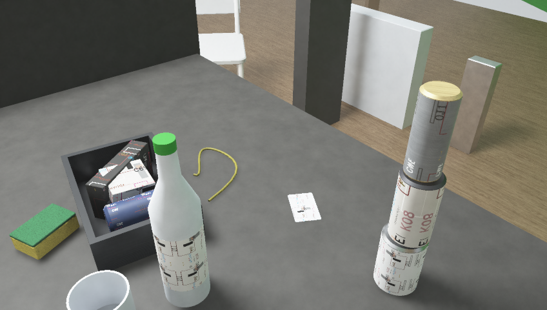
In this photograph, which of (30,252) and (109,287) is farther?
(30,252)

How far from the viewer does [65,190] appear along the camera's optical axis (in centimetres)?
97.0

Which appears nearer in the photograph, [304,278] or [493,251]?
[304,278]

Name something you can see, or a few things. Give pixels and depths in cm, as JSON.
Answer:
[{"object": "can", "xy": [397, 266], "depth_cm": 70.0}, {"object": "bottle", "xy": [178, 229], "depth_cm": 62.5}]

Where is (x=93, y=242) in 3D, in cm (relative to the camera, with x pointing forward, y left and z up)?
(73.8, 30.1, -14.6)

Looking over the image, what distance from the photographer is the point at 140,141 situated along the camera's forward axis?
101.4 cm

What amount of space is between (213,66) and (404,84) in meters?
1.325

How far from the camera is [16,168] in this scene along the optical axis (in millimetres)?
1037

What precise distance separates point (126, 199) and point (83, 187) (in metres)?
0.187

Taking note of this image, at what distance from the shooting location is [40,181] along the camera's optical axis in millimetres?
996

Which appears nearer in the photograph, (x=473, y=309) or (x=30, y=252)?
(x=473, y=309)

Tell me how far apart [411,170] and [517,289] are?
1.099ft

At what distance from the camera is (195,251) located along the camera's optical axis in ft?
2.185

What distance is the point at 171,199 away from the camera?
2.003ft

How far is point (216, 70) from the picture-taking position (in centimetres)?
151.0

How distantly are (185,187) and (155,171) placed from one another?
1.407ft

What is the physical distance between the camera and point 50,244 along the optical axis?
817mm

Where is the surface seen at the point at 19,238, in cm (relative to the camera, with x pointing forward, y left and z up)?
(79.5, 45.7, -15.0)
